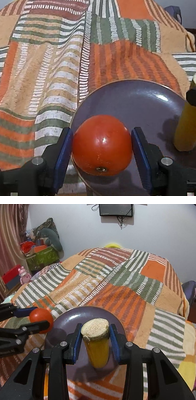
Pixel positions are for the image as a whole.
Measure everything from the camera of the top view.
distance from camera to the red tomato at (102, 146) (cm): 10
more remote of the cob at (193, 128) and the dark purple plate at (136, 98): dark purple plate
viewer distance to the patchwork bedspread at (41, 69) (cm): 29
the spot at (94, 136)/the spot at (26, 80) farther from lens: spot at (26, 80)
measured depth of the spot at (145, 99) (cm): 24
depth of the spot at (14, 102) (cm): 22
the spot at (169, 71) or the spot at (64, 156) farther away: spot at (169, 71)
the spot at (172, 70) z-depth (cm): 30
